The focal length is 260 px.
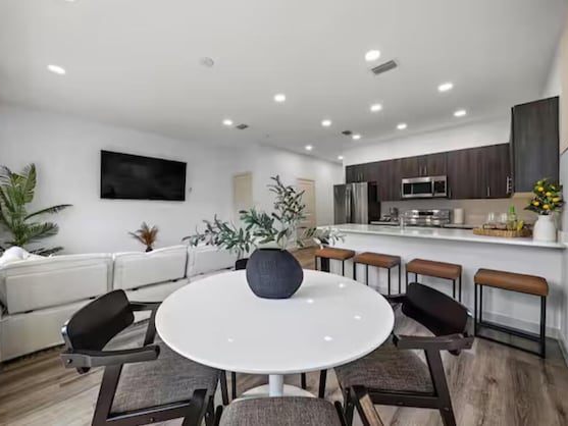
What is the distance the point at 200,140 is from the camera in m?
5.88

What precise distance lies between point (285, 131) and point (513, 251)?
392cm

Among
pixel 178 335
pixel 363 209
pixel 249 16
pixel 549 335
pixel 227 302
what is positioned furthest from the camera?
pixel 363 209

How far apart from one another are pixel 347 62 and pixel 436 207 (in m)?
3.87

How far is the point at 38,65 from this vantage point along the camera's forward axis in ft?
8.87

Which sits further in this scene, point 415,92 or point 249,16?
point 415,92

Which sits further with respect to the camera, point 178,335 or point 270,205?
point 270,205

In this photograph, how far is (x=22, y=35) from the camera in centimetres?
222

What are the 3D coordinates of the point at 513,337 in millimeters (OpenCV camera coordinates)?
(2148, 1173, 2516)

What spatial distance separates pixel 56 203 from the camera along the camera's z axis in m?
4.17

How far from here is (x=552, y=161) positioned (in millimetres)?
2518

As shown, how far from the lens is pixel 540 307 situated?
2.33m

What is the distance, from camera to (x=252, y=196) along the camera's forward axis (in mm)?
6434

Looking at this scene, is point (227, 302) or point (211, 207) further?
point (211, 207)

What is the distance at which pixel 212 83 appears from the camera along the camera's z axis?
3115 millimetres

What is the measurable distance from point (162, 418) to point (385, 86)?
3.66m

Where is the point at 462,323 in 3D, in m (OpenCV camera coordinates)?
(0.80, 0.50, 1.20)

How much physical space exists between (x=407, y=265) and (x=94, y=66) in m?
4.04

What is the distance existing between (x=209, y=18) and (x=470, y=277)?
359 cm

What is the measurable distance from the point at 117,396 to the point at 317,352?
847 mm

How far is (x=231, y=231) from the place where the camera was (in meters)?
1.40

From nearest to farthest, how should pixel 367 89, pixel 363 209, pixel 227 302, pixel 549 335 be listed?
pixel 227 302
pixel 549 335
pixel 367 89
pixel 363 209

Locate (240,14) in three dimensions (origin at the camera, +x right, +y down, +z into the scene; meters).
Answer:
(-0.34, -1.54, 2.03)
